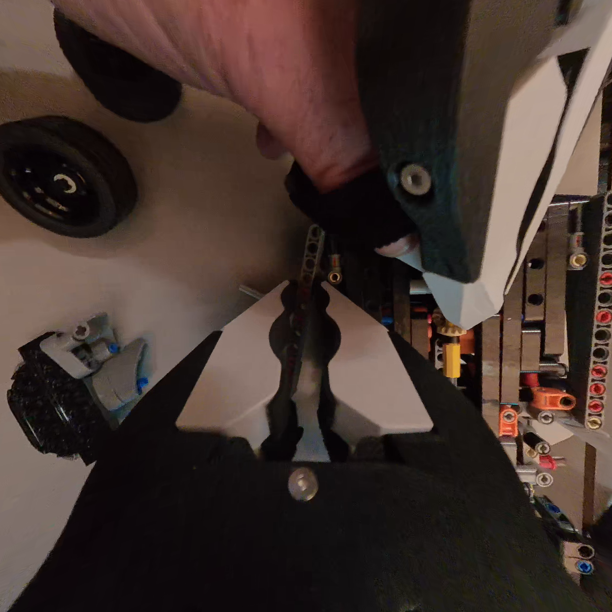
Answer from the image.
Query: Which of the black wheel at (62,178) and pixel (470,190) is at the front, depth-wise? Return JSON.
Result: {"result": "pixel (470,190)"}
Query: Find the depth of the small grey-black subassembly at (76,381). Measure in centimetres. Return JSON.
Result: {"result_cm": 12.4}
Query: How far off is the small grey-black subassembly at (76,381) from the thin grey holed beam at (311,251) (centimetres)? Return JSON.
Result: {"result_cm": 13.2}
